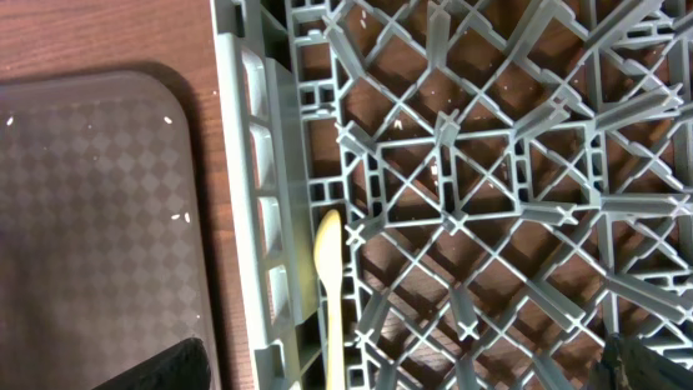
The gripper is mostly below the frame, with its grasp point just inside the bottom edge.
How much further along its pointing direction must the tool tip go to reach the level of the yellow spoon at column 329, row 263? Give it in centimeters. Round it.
Roughly 16 centimeters ahead of the tips.
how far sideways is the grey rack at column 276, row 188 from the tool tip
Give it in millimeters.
For the grey rack at column 276, row 188: 70 millimeters to the left.
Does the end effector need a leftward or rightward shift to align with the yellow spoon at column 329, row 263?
Left, judging by the image.
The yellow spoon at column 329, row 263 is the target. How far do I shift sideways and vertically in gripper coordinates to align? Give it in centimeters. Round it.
To line the gripper up with the yellow spoon at column 329, row 263 in its own frame, it should move 5 centimeters to the left and 6 centimeters down.
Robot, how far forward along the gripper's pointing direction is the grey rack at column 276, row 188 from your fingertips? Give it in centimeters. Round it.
Approximately 15 centimeters.
